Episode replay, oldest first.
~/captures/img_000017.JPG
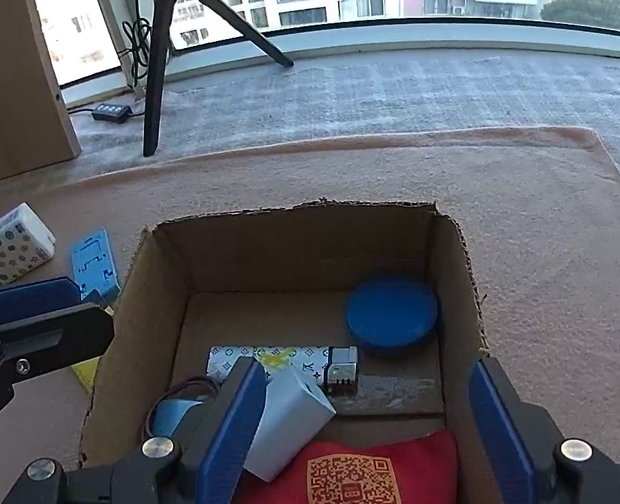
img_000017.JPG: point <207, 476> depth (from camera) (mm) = 74
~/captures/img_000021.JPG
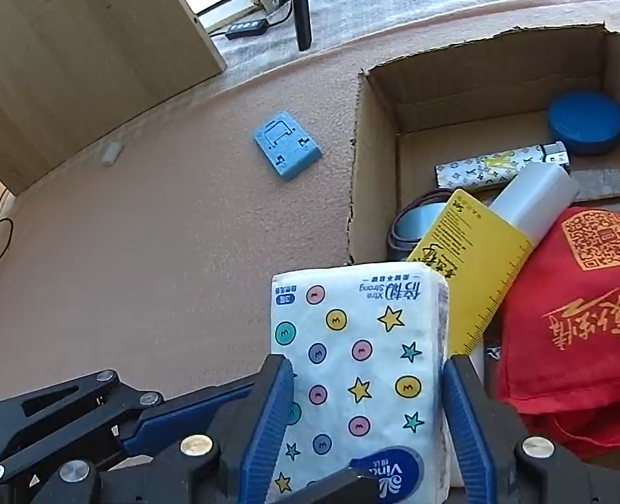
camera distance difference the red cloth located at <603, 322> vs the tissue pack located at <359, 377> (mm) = 25
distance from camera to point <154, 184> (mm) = 422
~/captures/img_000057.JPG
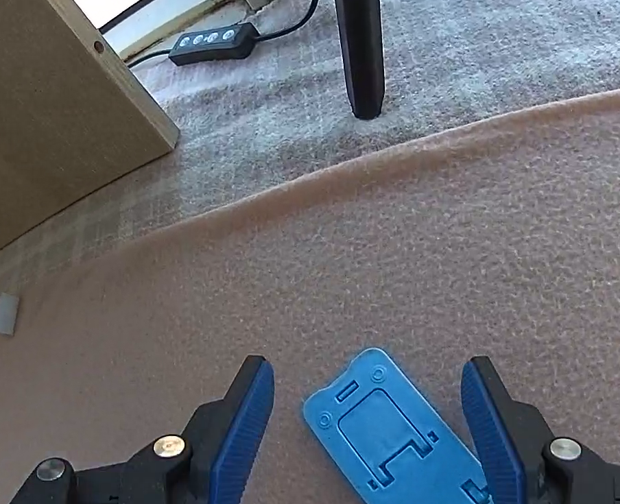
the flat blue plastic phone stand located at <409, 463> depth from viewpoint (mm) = 115
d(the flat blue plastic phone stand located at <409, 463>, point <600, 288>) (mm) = 83
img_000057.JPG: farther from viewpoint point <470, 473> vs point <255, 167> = point <255, 167>
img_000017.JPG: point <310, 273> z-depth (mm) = 247
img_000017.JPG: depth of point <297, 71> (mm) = 457
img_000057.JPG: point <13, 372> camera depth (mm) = 237
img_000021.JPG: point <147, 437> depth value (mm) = 117
